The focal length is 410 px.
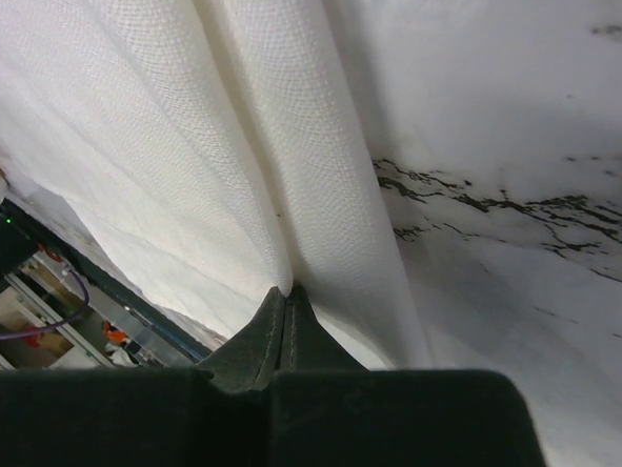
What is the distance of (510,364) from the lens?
0.104 m

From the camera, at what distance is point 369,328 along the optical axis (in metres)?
0.125

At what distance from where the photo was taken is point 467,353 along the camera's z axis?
113mm

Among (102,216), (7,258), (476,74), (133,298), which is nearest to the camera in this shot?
(476,74)

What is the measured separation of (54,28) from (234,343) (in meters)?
0.105

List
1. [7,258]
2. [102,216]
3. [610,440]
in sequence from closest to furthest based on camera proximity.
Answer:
[610,440] → [102,216] → [7,258]

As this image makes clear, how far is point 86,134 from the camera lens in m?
0.164

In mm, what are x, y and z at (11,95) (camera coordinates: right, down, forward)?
(-141, -65, 192)

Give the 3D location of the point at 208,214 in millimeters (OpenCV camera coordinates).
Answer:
(-35, -7, 141)

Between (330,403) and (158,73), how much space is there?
8.2 cm

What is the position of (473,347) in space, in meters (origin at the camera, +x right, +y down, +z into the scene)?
(0.043, 0.030, 0.109)

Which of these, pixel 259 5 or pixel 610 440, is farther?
pixel 610 440

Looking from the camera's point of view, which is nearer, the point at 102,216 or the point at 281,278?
the point at 281,278

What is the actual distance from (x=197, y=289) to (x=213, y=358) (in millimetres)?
149

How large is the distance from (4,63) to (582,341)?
21.8 centimetres

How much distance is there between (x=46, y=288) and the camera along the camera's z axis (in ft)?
8.123

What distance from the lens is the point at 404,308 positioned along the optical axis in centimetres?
10.8

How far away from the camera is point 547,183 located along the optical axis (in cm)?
6.3

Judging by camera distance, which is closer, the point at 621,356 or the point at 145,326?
the point at 621,356

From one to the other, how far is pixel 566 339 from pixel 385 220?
0.045 m

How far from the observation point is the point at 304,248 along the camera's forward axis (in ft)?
0.372

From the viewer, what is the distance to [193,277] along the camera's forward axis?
21.6 centimetres

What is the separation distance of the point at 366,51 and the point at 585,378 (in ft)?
0.275
